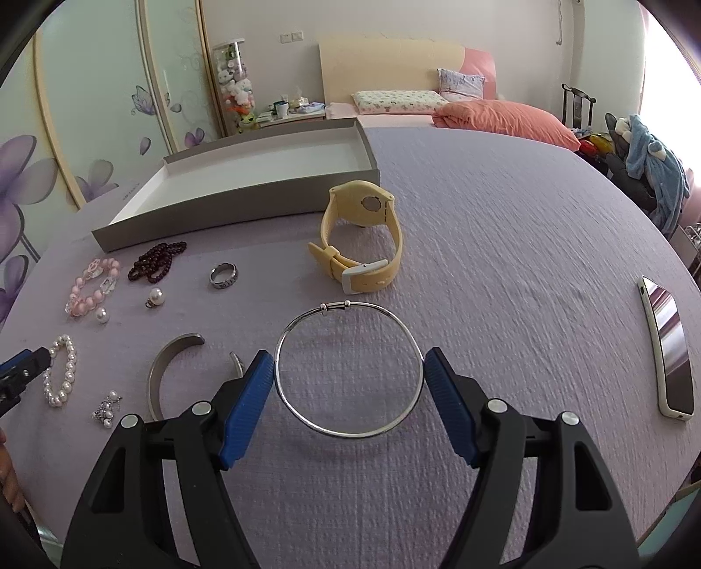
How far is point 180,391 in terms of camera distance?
0.404 ft

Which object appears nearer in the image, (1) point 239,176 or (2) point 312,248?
(2) point 312,248

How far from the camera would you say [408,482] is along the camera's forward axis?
92mm

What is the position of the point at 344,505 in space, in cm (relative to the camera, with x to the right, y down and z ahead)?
(-0.2, 9.4, 8.6)

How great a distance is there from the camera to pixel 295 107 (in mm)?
1676

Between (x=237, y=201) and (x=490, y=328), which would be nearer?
(x=490, y=328)

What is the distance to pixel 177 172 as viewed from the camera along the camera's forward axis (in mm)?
347

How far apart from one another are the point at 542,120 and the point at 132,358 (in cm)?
158.4

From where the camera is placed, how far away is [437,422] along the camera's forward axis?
0.11 meters

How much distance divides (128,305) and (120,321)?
1.6 centimetres

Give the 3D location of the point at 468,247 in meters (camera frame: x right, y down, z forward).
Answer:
(0.088, -0.028, 0.186)

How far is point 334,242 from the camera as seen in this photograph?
0.20 meters

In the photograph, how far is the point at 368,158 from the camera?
26.1cm

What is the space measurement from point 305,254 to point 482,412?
15.4 cm

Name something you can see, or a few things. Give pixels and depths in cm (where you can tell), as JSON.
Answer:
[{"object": "thin silver bangle", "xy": [351, 431]}, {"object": "small crystal charm", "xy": [107, 407]}, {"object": "phone", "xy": [668, 346]}, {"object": "grey open box", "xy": [246, 197], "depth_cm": 20.4}, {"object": "silver cuff", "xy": [158, 377], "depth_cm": 12.6}, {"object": "yellow watch", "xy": [364, 237], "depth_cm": 19.9}]

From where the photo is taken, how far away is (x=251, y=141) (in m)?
0.35

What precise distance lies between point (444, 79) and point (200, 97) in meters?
1.86

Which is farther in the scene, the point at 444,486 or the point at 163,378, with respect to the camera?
the point at 163,378
